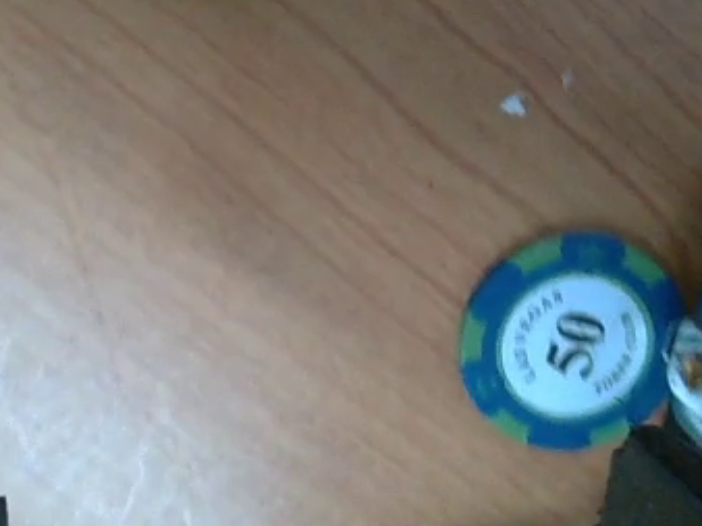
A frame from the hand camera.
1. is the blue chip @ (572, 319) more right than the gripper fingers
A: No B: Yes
B
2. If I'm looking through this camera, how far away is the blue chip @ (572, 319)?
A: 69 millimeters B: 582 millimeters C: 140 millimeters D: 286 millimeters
C
